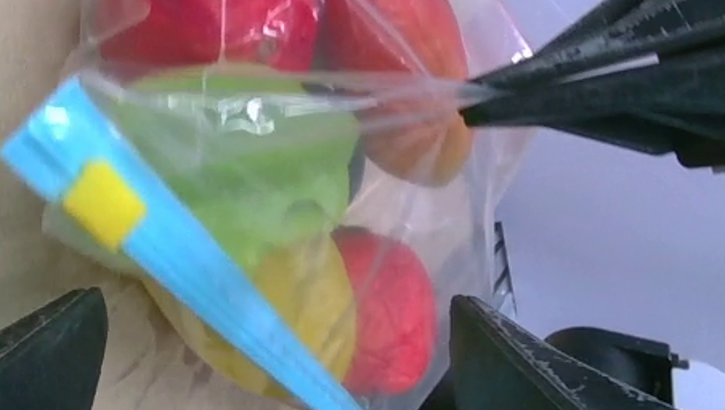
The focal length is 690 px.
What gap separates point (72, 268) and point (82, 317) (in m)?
0.103

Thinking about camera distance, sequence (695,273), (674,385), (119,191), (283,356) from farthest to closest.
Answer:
(695,273), (674,385), (283,356), (119,191)

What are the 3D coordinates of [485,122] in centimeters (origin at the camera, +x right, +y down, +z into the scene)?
(3.1, -2.2, 18.3)

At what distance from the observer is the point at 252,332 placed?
0.511 feet

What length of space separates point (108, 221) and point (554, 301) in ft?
2.085

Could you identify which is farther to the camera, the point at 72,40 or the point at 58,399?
the point at 72,40

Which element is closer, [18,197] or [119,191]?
[119,191]

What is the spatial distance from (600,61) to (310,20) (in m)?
0.084

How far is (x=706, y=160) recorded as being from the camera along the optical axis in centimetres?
21.7

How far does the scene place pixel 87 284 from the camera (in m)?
0.228

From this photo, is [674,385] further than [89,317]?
Yes

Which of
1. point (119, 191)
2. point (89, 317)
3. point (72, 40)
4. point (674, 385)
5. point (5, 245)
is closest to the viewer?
point (119, 191)

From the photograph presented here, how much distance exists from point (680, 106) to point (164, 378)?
0.195 meters

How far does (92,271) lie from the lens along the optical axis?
9.06 inches

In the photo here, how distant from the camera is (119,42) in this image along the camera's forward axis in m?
0.202

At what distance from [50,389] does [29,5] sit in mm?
152

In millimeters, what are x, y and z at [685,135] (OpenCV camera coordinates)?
(97, -21, 215)

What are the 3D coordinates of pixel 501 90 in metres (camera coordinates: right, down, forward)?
(0.035, -0.029, 0.180)

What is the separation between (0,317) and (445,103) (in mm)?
142

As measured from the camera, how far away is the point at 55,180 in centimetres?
10.1

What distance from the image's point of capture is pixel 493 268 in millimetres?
667

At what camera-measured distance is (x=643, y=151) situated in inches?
8.49

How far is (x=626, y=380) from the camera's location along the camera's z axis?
0.373 meters
